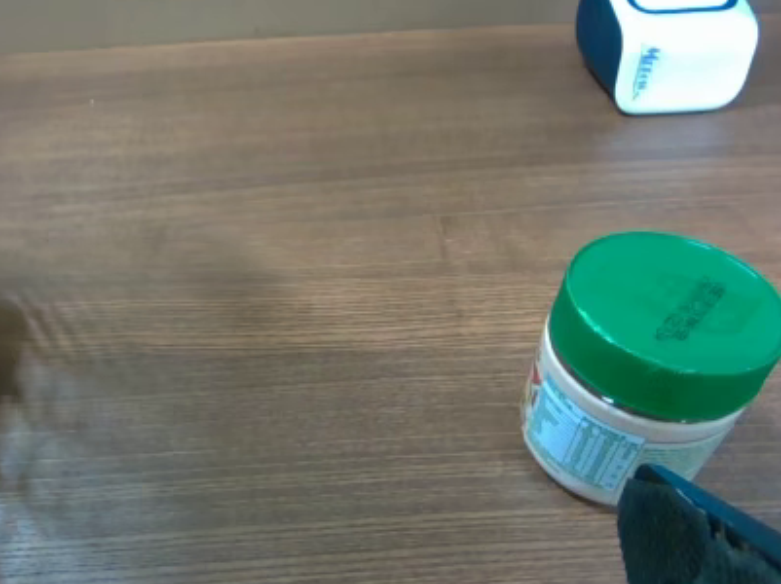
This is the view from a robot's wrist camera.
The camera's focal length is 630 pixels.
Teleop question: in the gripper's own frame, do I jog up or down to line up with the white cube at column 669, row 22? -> Up
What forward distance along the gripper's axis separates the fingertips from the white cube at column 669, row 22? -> 37.5 centimetres
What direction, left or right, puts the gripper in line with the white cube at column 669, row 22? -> Right
